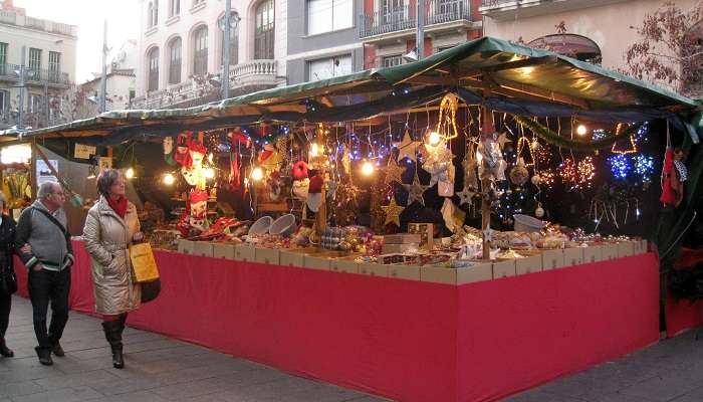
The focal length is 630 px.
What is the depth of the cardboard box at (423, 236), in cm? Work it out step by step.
Endpoints: (425, 222), (425, 250)
Physical span: about 28.8 cm
Span in pixels = 250 - 222 = 28 px
Depth = focal length * physical span / span in pixels = 630 * 28.8 / 28 = 648.0 cm
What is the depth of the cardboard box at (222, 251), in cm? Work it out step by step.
Endpoints: (212, 250), (234, 252)
Physical span: about 23.3 cm
Span in pixels = sqrt((234 - 212)^2 + (252 - 250)^2) = 22 px
Depth = focal length * physical span / span in pixels = 630 * 23.3 / 22 = 667.2 cm
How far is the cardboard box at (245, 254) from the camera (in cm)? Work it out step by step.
Endpoints: (234, 252), (255, 252)
Physical span: about 21.1 cm
Span in pixels = 255 - 234 = 21 px
Depth = focal length * physical span / span in pixels = 630 * 21.1 / 21 = 633.0 cm
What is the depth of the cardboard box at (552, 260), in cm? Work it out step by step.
Endpoints: (542, 259), (563, 259)
Physical span: about 18.7 cm
Span in pixels = 563 - 542 = 21 px
Depth = focal length * physical span / span in pixels = 630 * 18.7 / 21 = 561.0 cm
